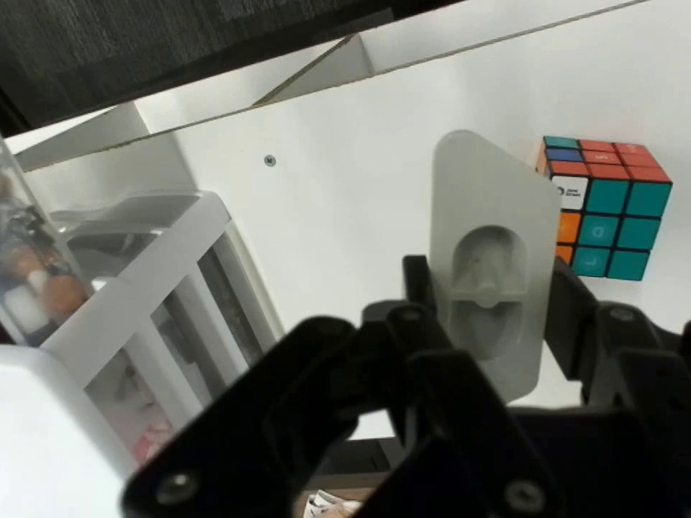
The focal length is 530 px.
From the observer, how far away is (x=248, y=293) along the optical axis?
0.391 metres

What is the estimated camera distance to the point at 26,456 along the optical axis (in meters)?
0.267

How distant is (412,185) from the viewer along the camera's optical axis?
331mm

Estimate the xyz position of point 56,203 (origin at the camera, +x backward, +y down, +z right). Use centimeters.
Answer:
(-40.1, -4.0, -20.6)

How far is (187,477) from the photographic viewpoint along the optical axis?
0.080 meters

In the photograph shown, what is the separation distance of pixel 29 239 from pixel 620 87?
30.0cm

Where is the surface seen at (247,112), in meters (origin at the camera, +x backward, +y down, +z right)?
(-0.331, -0.090, -0.059)

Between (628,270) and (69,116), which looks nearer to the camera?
(628,270)

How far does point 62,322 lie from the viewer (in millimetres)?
256

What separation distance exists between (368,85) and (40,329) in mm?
206

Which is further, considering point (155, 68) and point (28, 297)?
point (155, 68)

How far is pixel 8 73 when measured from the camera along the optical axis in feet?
4.241

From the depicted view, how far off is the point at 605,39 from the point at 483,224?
17.5 centimetres

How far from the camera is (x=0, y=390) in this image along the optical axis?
0.238 metres

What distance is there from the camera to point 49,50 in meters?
1.240

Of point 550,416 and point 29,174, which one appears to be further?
point 29,174

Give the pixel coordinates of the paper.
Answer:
[329,503]

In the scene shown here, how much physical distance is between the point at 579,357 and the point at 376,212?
0.225 meters
